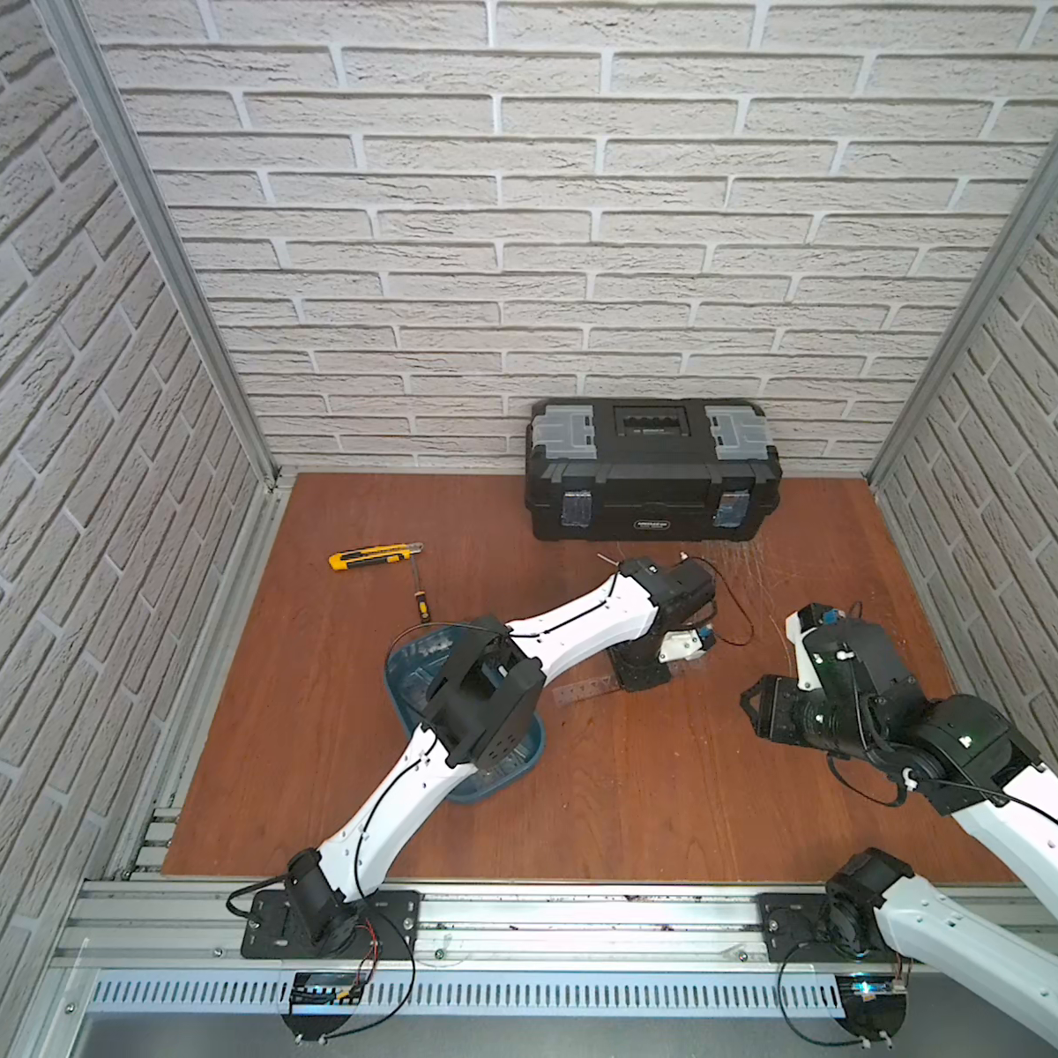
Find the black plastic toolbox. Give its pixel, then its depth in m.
(643, 468), 0.995 m
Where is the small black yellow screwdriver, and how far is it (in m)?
(424, 608), 1.022 m
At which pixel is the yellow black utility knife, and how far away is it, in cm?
(379, 553), 111.1 cm
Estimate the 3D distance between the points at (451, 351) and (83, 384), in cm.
51.6
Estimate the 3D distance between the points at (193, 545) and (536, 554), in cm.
55.4
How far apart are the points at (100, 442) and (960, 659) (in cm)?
128.8
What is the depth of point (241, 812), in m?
0.84
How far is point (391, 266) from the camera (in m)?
0.95
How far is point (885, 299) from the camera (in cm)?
99.2
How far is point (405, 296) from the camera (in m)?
0.99
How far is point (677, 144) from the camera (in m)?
0.82
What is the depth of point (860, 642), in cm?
53.2
